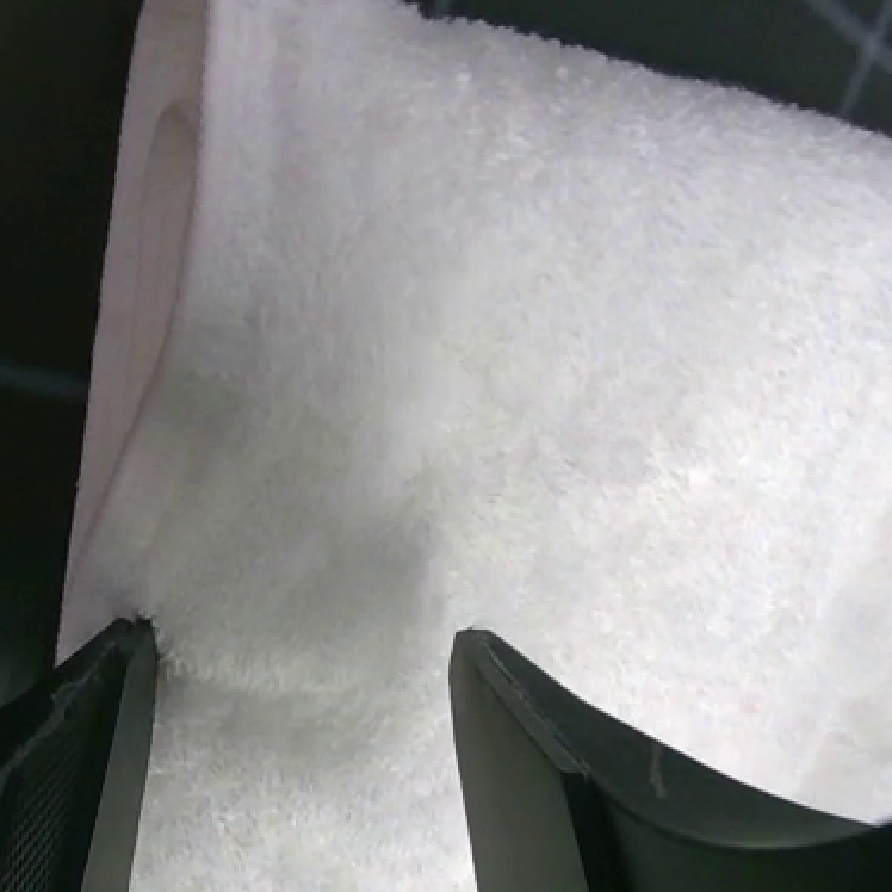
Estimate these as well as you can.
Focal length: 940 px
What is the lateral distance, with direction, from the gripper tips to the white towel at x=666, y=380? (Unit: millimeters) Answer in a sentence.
Relative to the jaws, the side-to-side position of the white towel is 68 millimetres to the right.
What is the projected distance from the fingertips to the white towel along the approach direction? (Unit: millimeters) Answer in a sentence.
The forward distance from the fingertips along the tool axis to the white towel is 50 millimetres.
